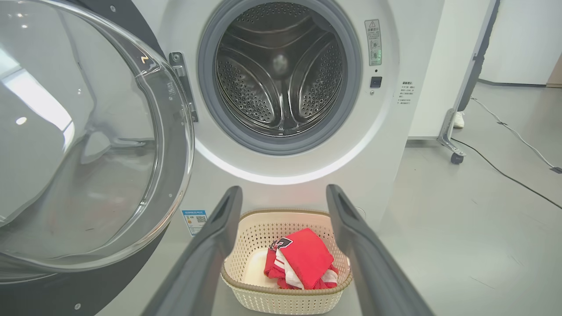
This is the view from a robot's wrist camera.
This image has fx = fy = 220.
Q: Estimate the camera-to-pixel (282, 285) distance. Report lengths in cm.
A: 50.0 centimetres.
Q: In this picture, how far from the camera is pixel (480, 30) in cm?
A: 90.7 centimetres.
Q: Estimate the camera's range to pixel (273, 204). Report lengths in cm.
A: 59.6 centimetres.
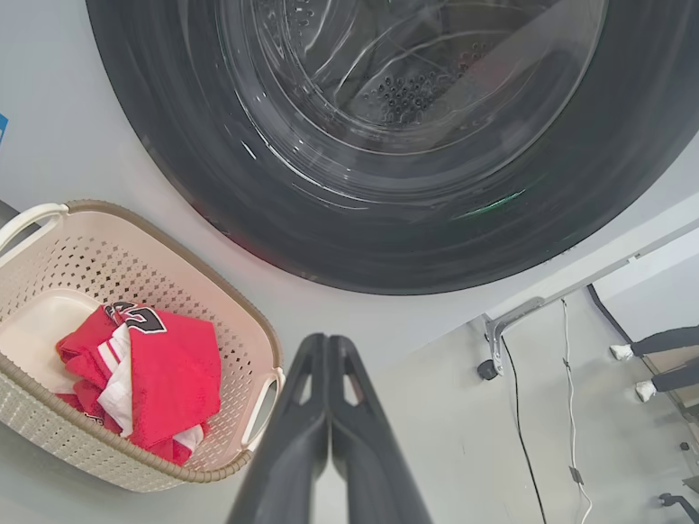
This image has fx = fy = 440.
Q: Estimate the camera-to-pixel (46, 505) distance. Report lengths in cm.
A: 37.5 centimetres.
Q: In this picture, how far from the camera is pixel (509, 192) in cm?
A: 41.2 centimetres.
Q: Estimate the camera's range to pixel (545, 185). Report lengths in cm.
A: 39.7 centimetres.
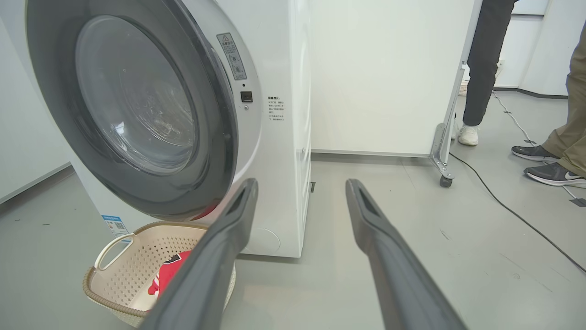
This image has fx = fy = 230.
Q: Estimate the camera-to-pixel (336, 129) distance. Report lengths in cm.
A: 108.9 centimetres.
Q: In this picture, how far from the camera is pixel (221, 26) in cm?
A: 38.0 centimetres.
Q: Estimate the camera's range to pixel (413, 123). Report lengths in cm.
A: 102.0 centimetres.
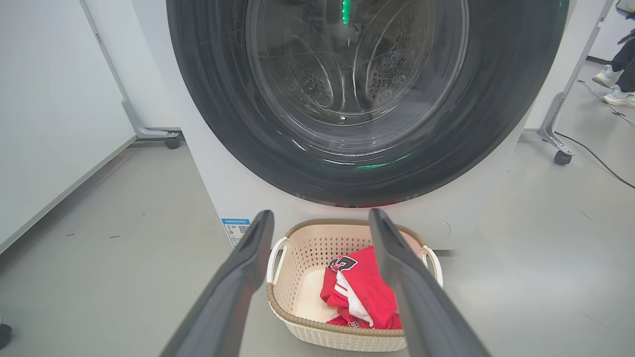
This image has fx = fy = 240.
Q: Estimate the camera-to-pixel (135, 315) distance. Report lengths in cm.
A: 44.5 centimetres.
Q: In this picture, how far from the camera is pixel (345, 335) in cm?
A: 36.1 centimetres.
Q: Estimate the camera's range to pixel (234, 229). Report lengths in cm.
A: 58.1 centimetres.
